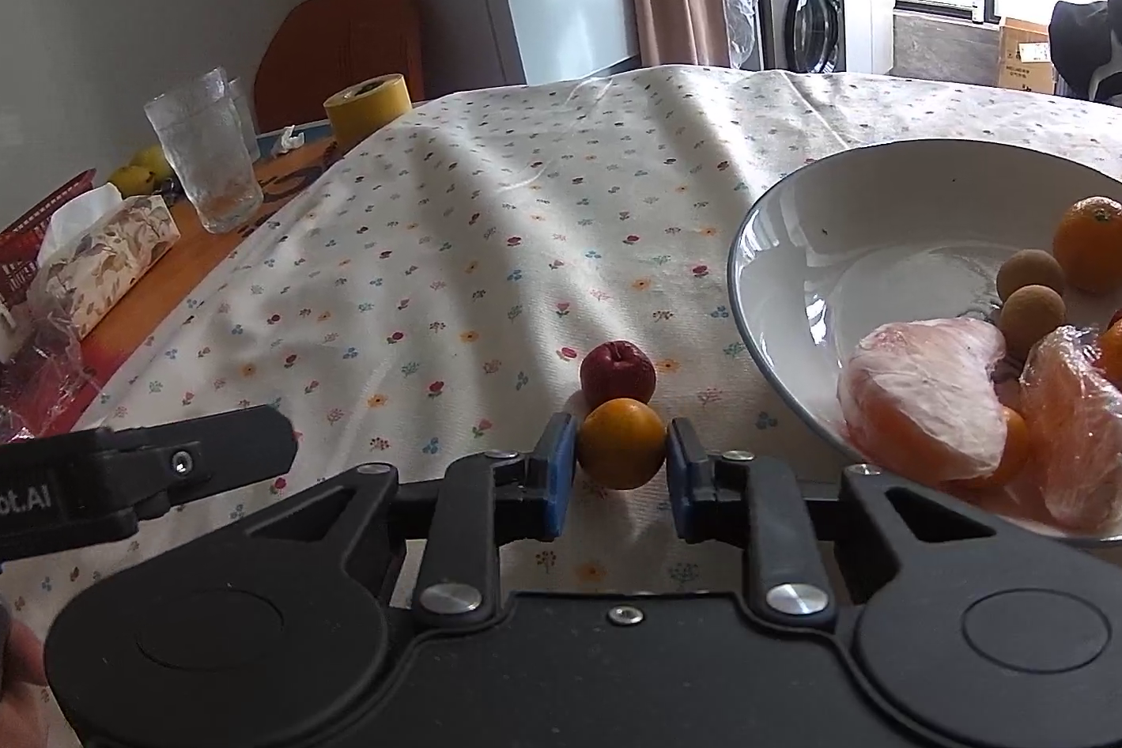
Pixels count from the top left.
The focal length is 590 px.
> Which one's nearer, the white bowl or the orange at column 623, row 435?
orange
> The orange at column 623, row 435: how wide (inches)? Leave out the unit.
0.8
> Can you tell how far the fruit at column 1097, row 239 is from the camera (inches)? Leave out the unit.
6.8
